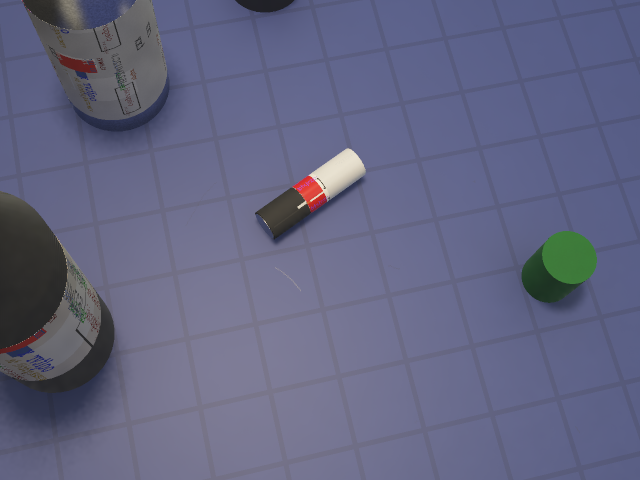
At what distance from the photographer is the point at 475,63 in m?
0.532

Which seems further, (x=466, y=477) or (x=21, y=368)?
(x=466, y=477)

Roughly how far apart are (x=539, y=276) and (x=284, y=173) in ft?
0.504

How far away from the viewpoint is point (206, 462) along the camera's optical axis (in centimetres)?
45.0

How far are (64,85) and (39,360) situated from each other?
163 millimetres

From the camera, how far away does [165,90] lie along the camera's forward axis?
50.5 cm

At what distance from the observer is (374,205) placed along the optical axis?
1.639 ft

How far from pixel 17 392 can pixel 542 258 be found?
28.2 centimetres

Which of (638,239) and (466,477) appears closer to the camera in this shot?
(466,477)

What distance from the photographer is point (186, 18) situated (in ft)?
1.742

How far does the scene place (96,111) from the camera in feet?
1.582

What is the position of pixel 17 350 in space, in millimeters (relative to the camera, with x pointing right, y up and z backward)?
(-124, -45, -357)

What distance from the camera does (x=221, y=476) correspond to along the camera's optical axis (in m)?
0.448

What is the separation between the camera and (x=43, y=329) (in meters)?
0.354

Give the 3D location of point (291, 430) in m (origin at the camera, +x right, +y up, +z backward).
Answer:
(-0.015, -0.100, -0.458)

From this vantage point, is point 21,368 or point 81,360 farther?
point 81,360

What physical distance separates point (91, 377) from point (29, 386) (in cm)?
3.1

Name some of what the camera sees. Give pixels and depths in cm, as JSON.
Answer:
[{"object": "cylinder", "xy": [559, 266], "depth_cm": 45.2}]
